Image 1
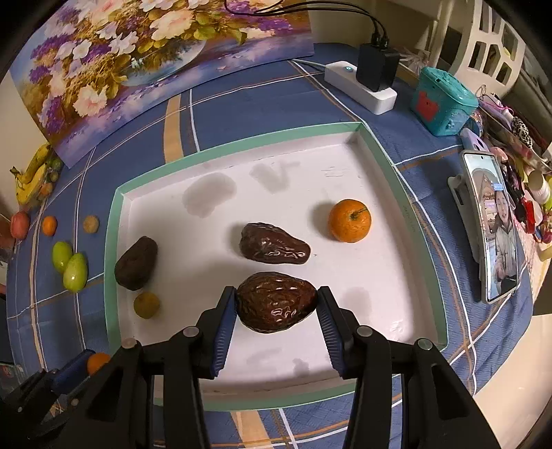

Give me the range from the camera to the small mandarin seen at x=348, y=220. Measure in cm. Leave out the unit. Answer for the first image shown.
15.4

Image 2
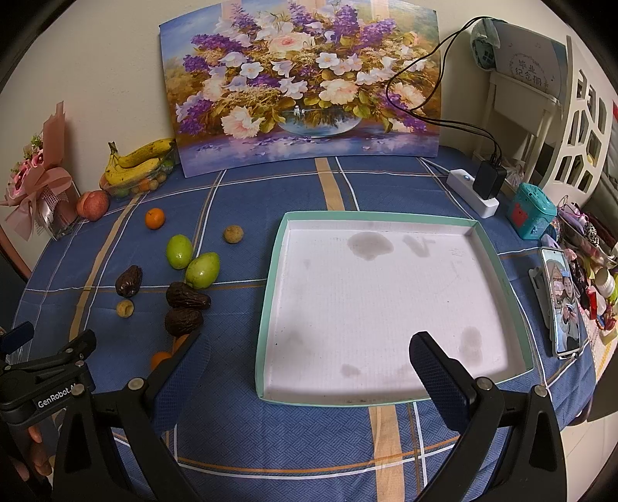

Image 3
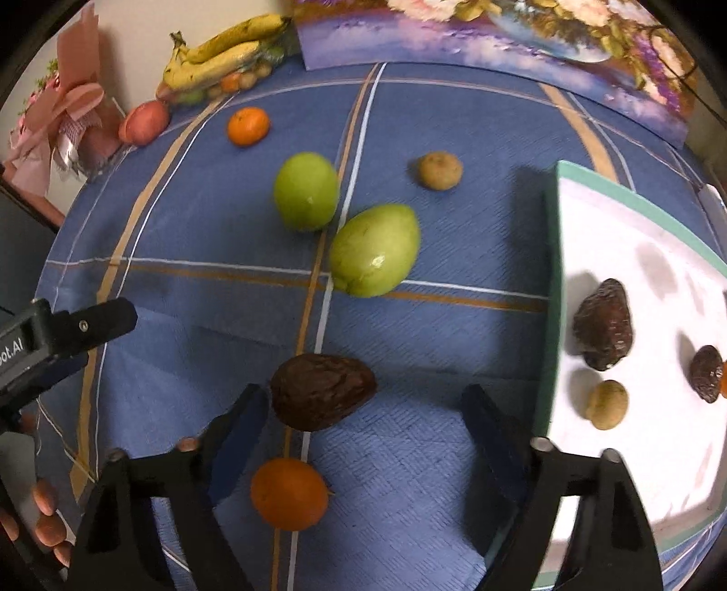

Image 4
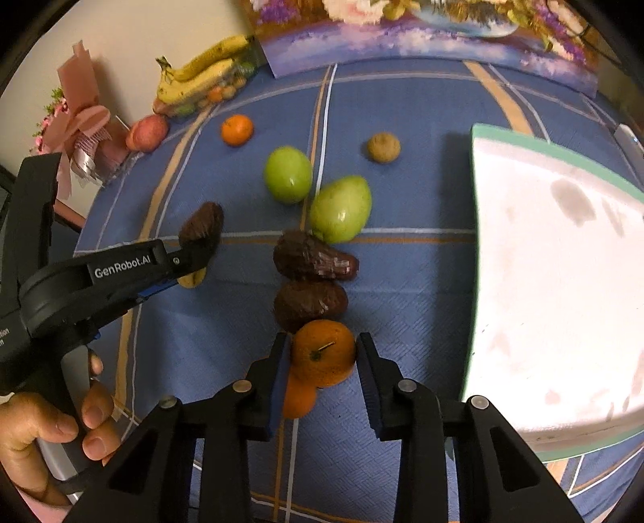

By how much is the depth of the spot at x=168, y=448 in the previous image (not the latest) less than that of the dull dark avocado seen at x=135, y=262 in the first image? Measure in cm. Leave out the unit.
3.2

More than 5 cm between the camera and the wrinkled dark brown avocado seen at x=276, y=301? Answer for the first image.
yes

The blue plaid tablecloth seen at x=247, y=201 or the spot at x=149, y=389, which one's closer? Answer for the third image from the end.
spot at x=149, y=389

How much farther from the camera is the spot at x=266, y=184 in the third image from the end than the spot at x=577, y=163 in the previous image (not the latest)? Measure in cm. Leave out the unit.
25.7

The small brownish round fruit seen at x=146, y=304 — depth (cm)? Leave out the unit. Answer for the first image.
15.7

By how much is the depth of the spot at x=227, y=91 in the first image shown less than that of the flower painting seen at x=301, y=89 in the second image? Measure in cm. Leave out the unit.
9.4

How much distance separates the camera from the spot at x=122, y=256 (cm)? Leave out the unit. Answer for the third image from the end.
31.9

